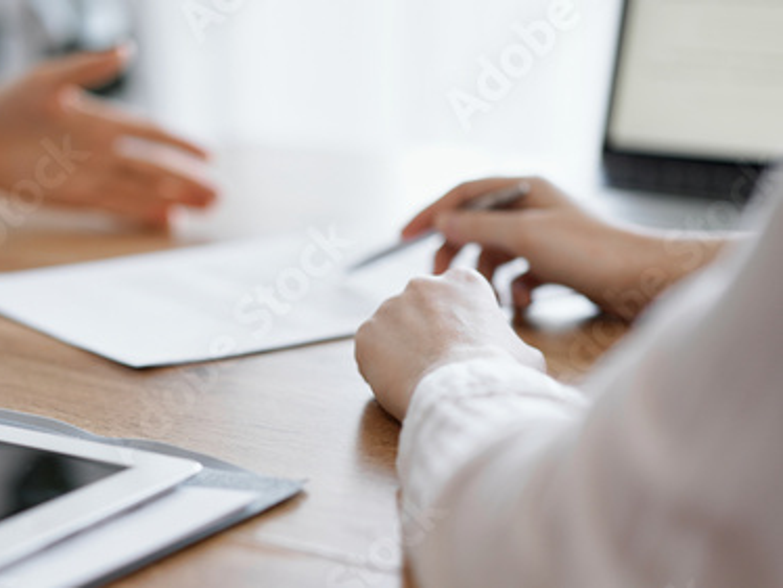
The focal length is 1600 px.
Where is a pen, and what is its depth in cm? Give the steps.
Pixel: (467, 206)
Edges: (348, 270), (528, 185)
Apparent size = √((528 - 348)² + (270 - 185)²) = 199 px
Actual size ≈ 12.2 cm
Distance = focal length · actual size / apparent size = 1600 · 12.2 / 199 = 98.1 cm
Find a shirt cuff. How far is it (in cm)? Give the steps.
Pixel: (472, 419)
Edges: (398, 463), (547, 375)
Apparent size = √((547 - 398)² + (463 - 375)²) = 173 px
Actual size ≈ 7.4 cm
Distance = focal length · actual size / apparent size = 1600 · 7.4 / 173 = 68.4 cm
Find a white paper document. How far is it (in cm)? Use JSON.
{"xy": [202, 300], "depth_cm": 97.4}
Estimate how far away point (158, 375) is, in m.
0.849
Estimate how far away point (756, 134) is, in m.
1.128
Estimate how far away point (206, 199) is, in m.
1.223
